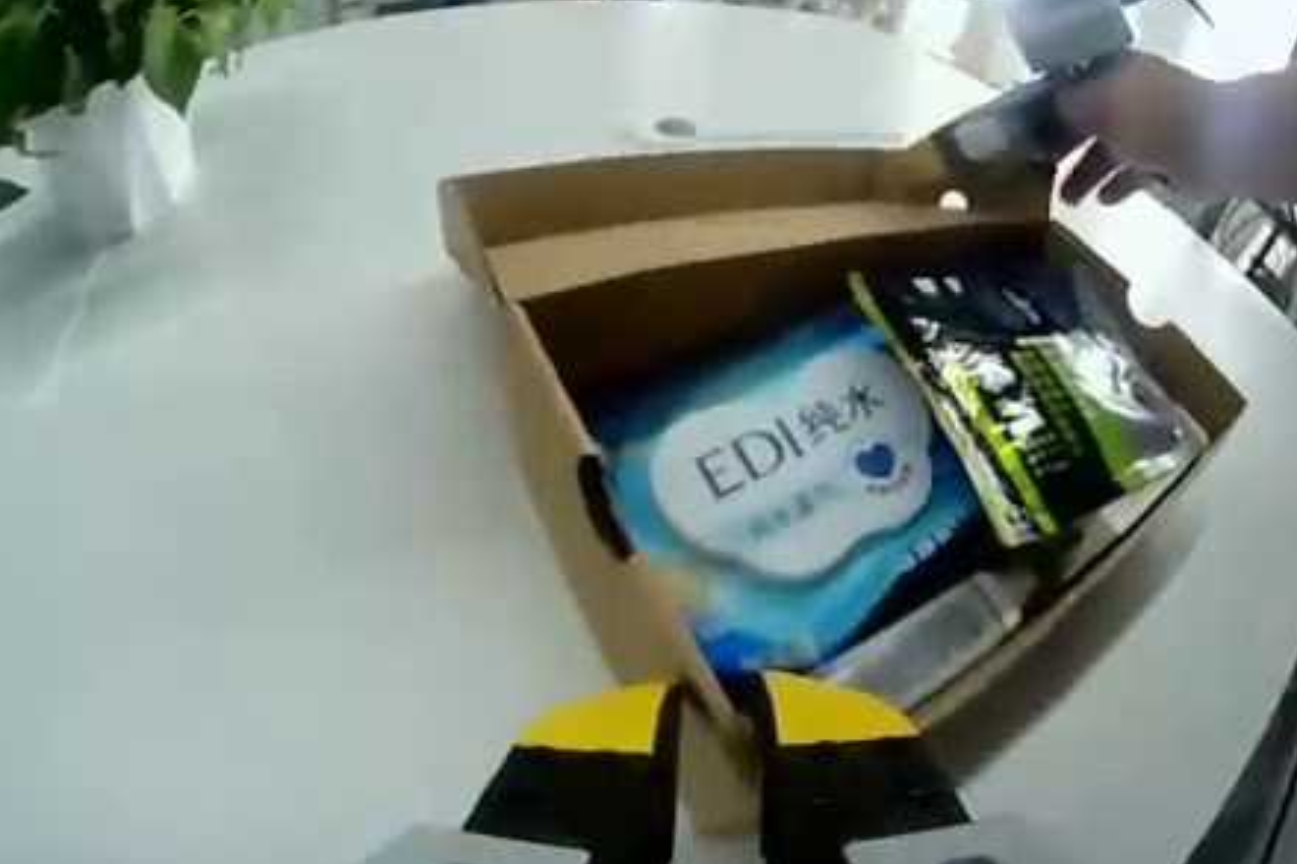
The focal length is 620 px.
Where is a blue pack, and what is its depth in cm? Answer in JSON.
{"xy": [791, 476], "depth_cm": 21.5}
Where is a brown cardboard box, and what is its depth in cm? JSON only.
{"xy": [679, 284], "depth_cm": 20.8}
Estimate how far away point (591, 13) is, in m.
0.80
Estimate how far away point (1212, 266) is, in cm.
59.8
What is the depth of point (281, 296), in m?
0.29
